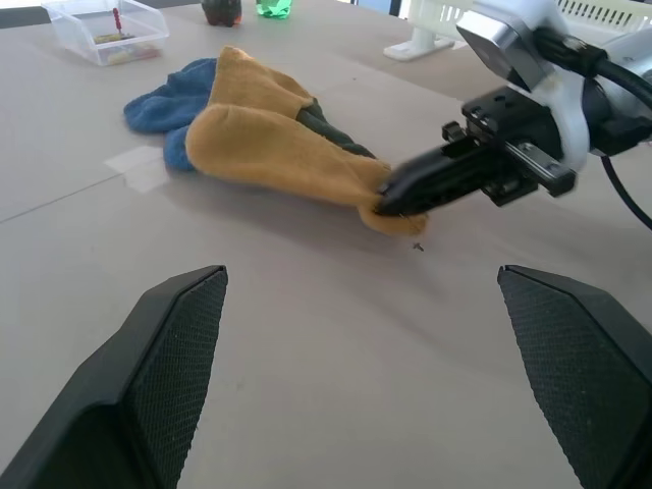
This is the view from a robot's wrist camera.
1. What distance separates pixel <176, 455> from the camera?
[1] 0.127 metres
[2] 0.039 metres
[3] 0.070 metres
[3]
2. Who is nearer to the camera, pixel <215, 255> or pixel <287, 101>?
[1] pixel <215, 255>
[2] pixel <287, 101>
[1]
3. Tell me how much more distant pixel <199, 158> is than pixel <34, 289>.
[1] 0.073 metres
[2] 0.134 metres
[1]
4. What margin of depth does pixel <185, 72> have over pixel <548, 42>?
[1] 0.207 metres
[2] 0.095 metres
[1]
